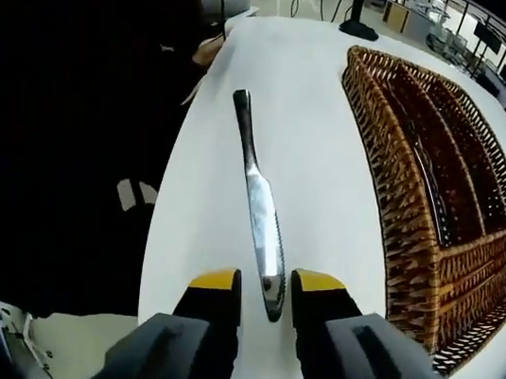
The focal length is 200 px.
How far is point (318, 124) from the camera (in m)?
0.19
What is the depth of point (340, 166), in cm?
16.7
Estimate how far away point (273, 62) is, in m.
0.25
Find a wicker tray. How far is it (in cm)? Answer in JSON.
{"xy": [427, 172], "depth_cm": 15.1}
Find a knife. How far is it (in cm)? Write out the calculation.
Pixel: (264, 217)
Edge pixels: (249, 207), (273, 203)
Size in pixels = √((273 - 249)² + (207 - 203)²) = 24 px
Actual size ≈ 1.9 cm
Depth = focal length × actual size / size in pixels = 200 × 1.9 / 24 = 15.8 cm
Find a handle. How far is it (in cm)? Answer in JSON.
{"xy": [240, 96], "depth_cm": 21.1}
